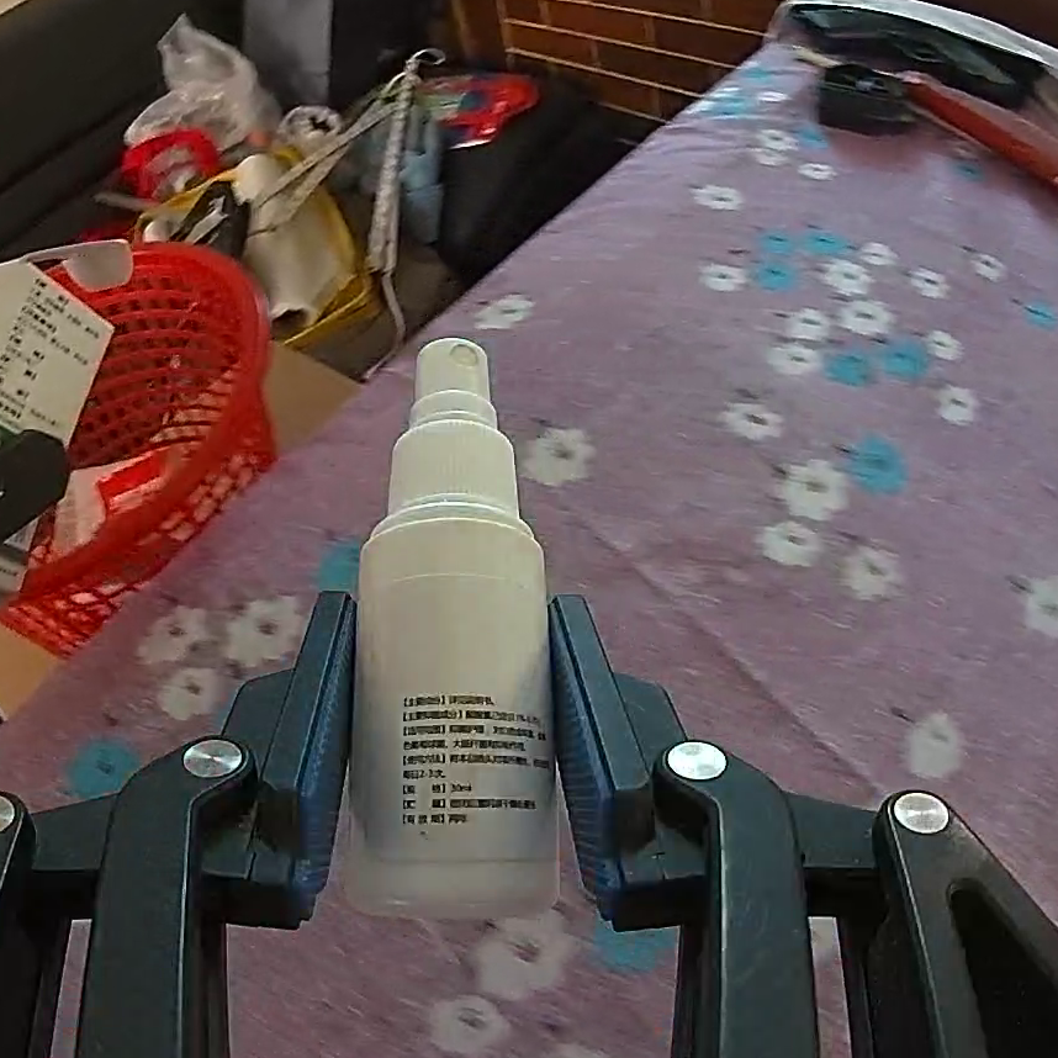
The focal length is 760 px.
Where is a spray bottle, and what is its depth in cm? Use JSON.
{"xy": [453, 654], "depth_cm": 10.2}
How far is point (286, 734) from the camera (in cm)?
8.6
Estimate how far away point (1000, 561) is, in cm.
19.7
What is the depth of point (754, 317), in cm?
29.8
